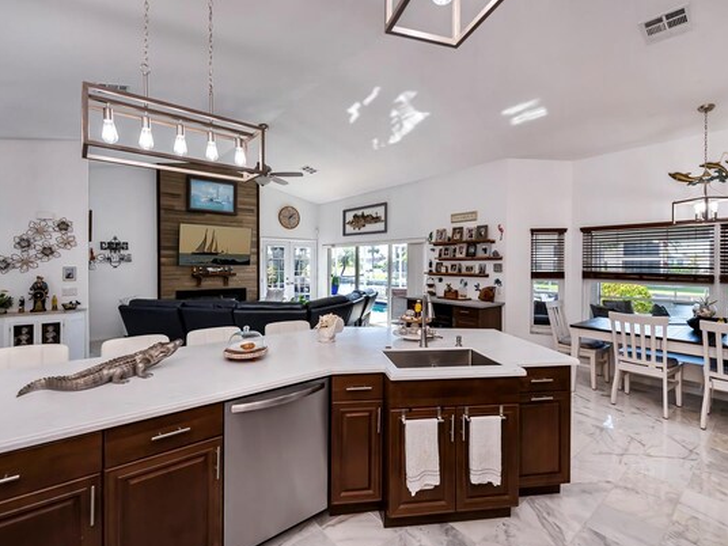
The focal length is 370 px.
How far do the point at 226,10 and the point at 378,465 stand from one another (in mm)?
3207

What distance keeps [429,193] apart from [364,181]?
1362mm

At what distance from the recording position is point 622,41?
3074 mm

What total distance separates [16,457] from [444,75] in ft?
13.8

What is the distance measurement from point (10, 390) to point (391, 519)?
195cm

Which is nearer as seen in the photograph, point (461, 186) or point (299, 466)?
point (299, 466)

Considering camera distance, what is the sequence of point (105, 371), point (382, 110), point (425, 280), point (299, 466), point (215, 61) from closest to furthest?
point (105, 371)
point (299, 466)
point (215, 61)
point (382, 110)
point (425, 280)

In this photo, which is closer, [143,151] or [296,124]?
[143,151]

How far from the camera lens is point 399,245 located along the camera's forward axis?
7321 mm

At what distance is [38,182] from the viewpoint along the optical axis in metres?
4.56

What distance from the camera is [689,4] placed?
2.68 m

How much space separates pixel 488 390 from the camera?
206 centimetres

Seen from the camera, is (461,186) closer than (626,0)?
No

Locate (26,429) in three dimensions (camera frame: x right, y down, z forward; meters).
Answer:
(-1.12, 0.52, 1.17)

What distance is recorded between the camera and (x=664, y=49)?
3095 millimetres

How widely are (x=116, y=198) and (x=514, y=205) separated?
6899 millimetres

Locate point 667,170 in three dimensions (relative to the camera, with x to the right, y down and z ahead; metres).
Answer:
(3.53, -1.20, 4.53)

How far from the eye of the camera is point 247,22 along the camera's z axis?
9.14 feet

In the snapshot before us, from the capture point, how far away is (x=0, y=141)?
14.2 feet

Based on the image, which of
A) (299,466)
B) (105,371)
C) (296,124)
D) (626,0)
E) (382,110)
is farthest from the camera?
(296,124)

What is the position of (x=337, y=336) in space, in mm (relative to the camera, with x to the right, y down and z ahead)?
(-208, 477, 2813)

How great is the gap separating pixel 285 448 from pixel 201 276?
6.42 meters

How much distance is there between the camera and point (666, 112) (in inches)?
154
